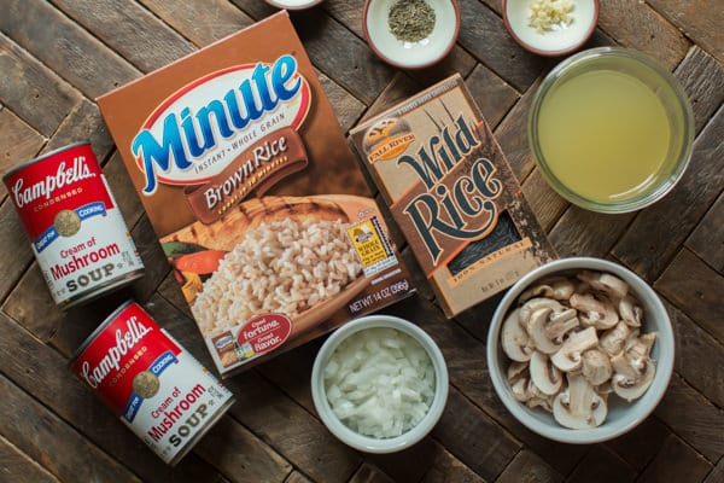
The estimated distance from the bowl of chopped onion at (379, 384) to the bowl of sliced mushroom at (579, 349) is 14.2cm.
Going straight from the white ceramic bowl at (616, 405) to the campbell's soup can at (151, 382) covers 32.2cm.
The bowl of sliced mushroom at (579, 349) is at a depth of 73.4cm.
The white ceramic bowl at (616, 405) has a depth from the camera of 74.4cm.
